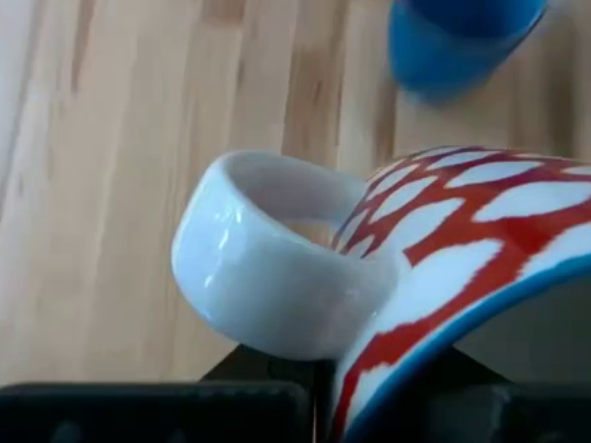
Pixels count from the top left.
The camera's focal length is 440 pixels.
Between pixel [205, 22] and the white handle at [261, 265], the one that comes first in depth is the white handle at [261, 265].
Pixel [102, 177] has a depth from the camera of 354 millimeters.
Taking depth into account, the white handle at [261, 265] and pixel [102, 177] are 323 millimeters apart.
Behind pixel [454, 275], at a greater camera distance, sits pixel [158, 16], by 312 millimeters.
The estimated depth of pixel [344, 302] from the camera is 73 millimeters.
